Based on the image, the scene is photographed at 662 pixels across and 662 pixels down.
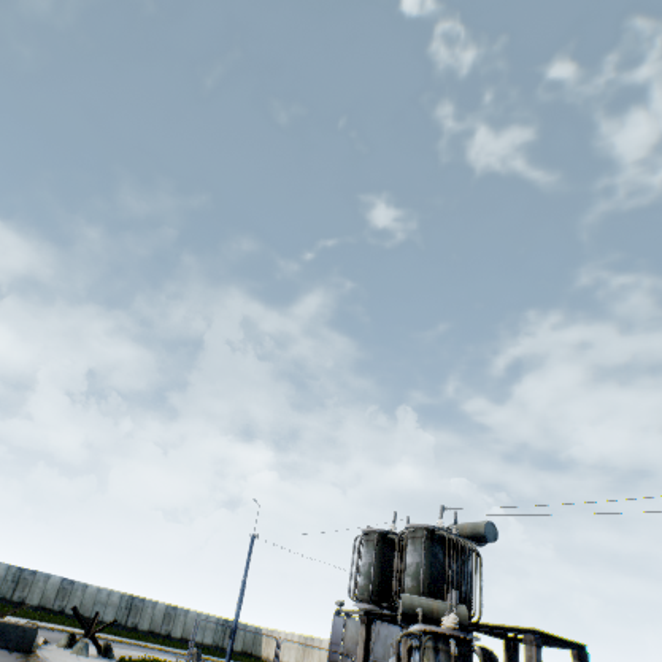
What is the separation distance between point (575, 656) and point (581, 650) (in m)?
0.27

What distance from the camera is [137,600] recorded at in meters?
46.3

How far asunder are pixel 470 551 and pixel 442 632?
811 centimetres

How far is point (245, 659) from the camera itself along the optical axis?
142 ft

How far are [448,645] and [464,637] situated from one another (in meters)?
0.42

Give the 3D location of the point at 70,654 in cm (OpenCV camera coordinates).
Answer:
(-983, 1239, 1688)

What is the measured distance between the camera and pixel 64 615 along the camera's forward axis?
3886 centimetres

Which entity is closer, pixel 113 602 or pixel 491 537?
pixel 491 537

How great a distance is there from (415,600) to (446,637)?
2.88 meters

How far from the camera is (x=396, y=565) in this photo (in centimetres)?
1783

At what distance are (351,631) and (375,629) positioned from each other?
2982 millimetres

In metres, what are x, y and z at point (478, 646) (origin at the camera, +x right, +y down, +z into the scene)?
(3.14, 7.06, 11.10)

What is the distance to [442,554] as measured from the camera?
17837 mm

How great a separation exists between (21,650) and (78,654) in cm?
211

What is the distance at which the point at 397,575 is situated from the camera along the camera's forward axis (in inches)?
733

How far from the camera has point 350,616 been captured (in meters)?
44.8

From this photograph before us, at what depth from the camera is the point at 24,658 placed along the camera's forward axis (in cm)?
1478

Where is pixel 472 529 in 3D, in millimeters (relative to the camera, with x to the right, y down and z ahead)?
(5166, 7781, 19567)

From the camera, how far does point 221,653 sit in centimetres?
4726
